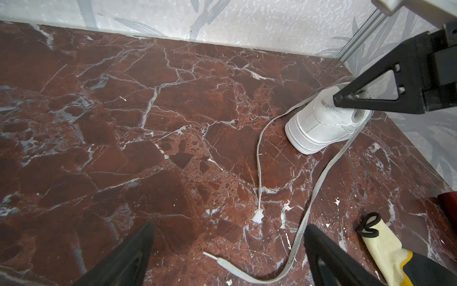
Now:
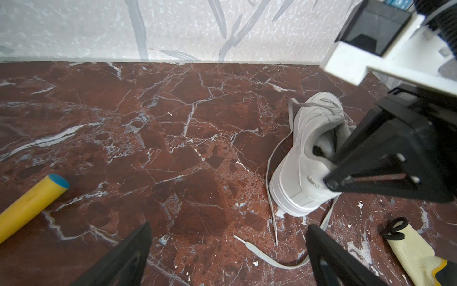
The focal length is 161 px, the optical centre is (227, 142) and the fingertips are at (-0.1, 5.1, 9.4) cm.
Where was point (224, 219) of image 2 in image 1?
[191, 231]
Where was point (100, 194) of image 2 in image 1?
[6, 212]
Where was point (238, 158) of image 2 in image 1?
[210, 155]
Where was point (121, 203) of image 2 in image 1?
[41, 222]
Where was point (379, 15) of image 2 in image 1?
out of view
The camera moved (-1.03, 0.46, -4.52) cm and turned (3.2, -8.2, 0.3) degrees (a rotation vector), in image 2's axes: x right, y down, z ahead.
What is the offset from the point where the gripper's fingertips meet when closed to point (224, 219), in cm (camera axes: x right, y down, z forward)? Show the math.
In image 1: (191, 231)
Lens distortion: small
Without the rotation = (191, 231) rotated by (-3.2, 8.2, -0.3) degrees = (214, 241)
Parallax in y = 241 − 219 = 22 px
Pixels from centre = 241 − 142 = 99 px
Depth = (focal length × move down − pixels from centre × move ahead) / parallax = (161 × 0.46 − 99 × (-4.52)) / 22 = (74.06 − (-447.48)) / 22 = 521.54 / 22 = 23.7 cm
Right of the camera ≈ -0.5 cm
Down from the camera ≈ 10.6 cm
Offset = (right, down, depth) − fingertips = (-0.5, 10.6, 23.7) − (-0.1, 5.1, 9.4) = (-0.4, 5.5, 14.3) cm
Is that point where the fingertips would close? no
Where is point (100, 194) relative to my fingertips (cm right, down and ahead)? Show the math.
In image 1: (6, 212)
Lens distortion: small
Without the rotation = (6, 212) rotated by (-3.2, 8.2, -0.3) degrees = (58, 212)
Parallax in x = 58 − 100 = -42 px
Pixels from centre = 58 − 227 = -169 px
Depth = (focal length × move right − pixels from centre × move ahead) / parallax = (161 × (-1.03) − (-169) × (-4.52)) / (-42) = (-165.83 − 763.88) / (-42) = -929.71 / (-42) = 22.1 cm
Right of the camera ≈ -17.5 cm
Down from the camera ≈ 6.7 cm
Offset = (right, down, depth) − fingertips = (-17.5, 6.7, 22.1) − (-0.1, 5.1, 9.4) = (-17.4, 1.6, 12.7) cm
Is that point where the fingertips would close? no
